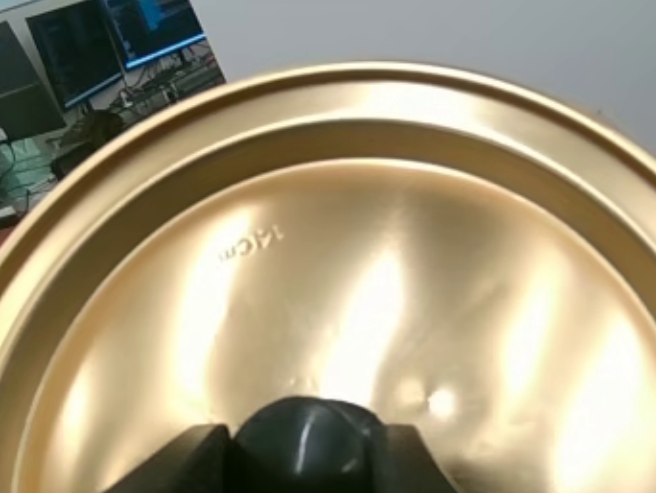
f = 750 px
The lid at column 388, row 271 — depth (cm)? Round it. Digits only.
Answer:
15
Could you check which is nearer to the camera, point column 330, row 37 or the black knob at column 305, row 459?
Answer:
black knob at column 305, row 459
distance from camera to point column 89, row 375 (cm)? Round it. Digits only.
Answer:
16
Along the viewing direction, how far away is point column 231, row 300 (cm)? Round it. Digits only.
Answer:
16
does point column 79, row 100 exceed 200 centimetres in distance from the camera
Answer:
Yes
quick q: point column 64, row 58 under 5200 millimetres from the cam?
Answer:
Yes
